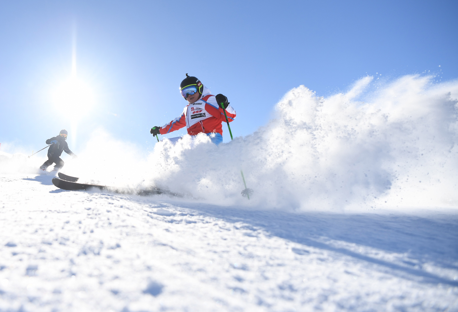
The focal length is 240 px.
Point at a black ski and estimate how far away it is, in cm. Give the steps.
Location: (102, 187)
Endpoints: (53, 183), (162, 193)
Size in the image = sqrt((162 - 53)^2 + (193 - 183)^2) = 109 px
Physical size ≈ 106.7 cm
Depth = focal length * physical size / size in the image = 240 * 106.7 / 109 = 234.9 cm
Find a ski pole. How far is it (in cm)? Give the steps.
Location: (247, 190)
Endpoints: (222, 103), (248, 199)
Size in the image = sqrt((248 - 222)^2 + (199 - 103)^2) = 99 px
Physical size ≈ 98.7 cm
Depth = focal length * physical size / size in the image = 240 * 98.7 / 99 = 239.3 cm
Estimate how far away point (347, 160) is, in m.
2.275
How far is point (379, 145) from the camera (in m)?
2.252
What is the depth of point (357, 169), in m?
2.241
